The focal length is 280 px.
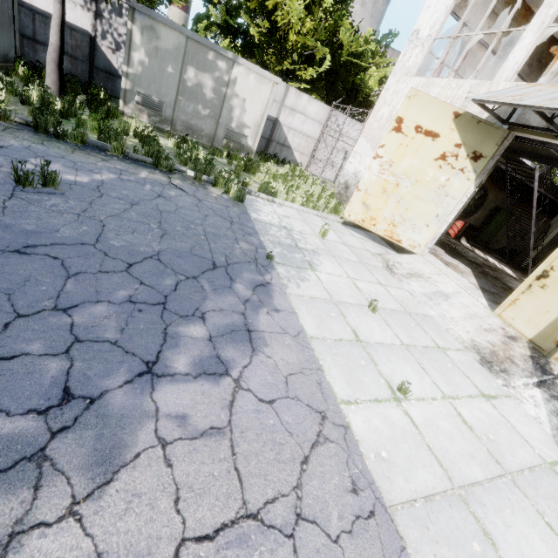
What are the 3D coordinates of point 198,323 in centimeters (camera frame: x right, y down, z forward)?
(-97, 54, 336)

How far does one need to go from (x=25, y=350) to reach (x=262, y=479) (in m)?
2.23

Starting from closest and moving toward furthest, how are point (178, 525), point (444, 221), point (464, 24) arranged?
point (178, 525)
point (444, 221)
point (464, 24)

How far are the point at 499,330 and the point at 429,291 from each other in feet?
5.48

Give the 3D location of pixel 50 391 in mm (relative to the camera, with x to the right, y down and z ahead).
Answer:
(-1775, 869, 2164)

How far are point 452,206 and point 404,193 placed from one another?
1430 millimetres

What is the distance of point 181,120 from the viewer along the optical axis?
11.2 metres

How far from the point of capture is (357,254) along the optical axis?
8039mm

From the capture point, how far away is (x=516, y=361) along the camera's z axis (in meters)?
5.63

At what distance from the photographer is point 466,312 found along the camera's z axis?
6.79 metres

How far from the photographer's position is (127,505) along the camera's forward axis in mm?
1805

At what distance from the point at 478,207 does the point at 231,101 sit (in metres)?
15.8

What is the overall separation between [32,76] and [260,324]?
11.3 meters

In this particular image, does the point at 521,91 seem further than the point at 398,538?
Yes

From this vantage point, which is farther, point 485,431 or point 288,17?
point 288,17

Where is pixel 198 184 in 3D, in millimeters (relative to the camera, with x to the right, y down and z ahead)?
(-2175, -2551, 7523)

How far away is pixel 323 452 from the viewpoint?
2.63 metres

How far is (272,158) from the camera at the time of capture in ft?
50.9

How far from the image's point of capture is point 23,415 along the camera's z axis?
1977 mm

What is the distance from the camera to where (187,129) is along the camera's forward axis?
11.5 meters

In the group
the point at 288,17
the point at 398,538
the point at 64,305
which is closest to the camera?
the point at 398,538

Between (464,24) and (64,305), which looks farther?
(464,24)

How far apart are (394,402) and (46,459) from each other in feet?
11.5
